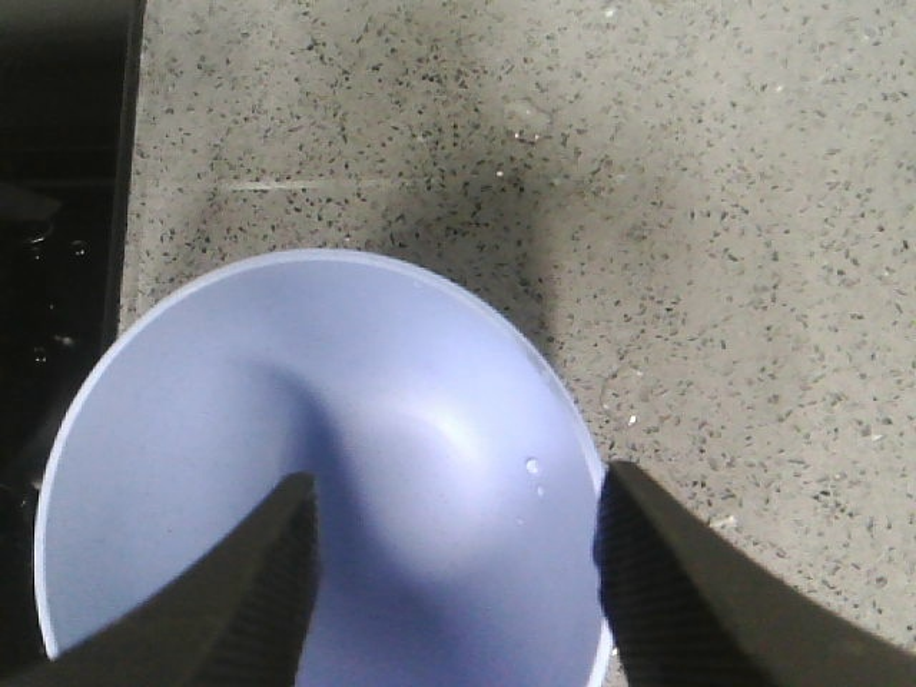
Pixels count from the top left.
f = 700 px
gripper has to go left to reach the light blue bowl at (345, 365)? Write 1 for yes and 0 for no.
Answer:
1
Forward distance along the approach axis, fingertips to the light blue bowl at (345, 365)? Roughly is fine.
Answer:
11 cm
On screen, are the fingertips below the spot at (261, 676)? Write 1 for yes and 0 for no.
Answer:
0
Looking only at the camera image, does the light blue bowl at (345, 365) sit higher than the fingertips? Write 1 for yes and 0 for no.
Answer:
1
